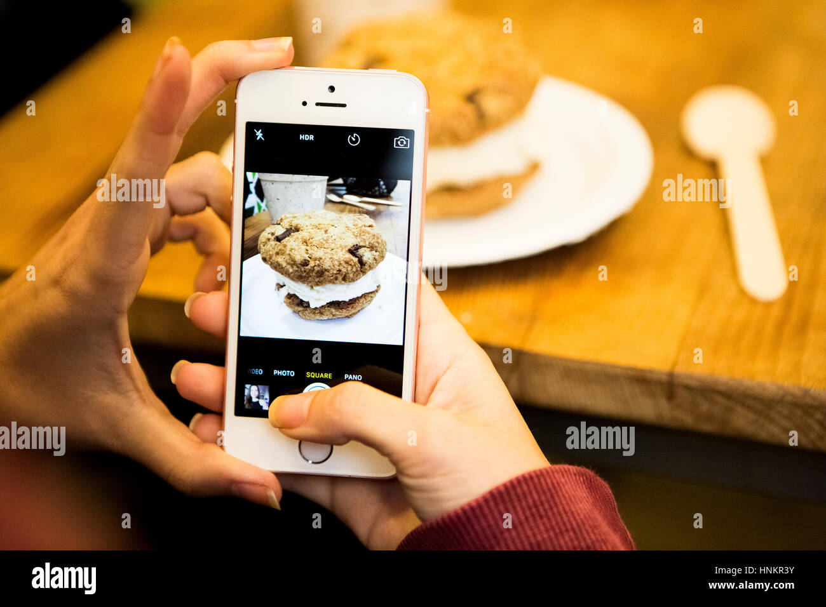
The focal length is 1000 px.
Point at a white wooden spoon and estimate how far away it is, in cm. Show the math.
Position in the image: (738, 162)
Endpoints: (717, 87), (771, 300)
Apparent span = √((771 - 717)² + (300 - 87)²) = 220 px
Real span ≈ 9.2 cm
Distance from the camera = focal length · real span / apparent span = 1000 · 9.2 / 220 = 41.8 cm
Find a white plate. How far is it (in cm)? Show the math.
Position in the image: (561, 185)
Endpoints: (422, 258), (643, 132)
Apparent span = √((643 - 422)² + (258 - 132)²) = 254 px
Real span ≈ 10.5 cm
Distance from the camera = focal length · real span / apparent span = 1000 · 10.5 / 254 = 41.3 cm
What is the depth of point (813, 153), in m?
0.428
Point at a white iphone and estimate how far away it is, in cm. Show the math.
Position in the image: (322, 253)
Endpoints: (299, 471), (342, 71)
Apparent span = √((342 - 299)² + (471 - 71)²) = 402 px
Real span ≈ 13.0 cm
Distance from the camera = focal length · real span / apparent span = 1000 · 13.0 / 402 = 32.3 cm
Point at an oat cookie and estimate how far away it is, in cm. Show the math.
Position in the image: (448, 68)
Endpoints: (347, 33), (529, 96)
Apparent span = √((529 - 347)² + (96 - 33)²) = 193 px
Real span ≈ 7.8 cm
Distance from the camera = focal length · real span / apparent span = 1000 · 7.8 / 193 = 40.4 cm
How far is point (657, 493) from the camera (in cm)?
40.3
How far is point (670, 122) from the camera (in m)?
0.455
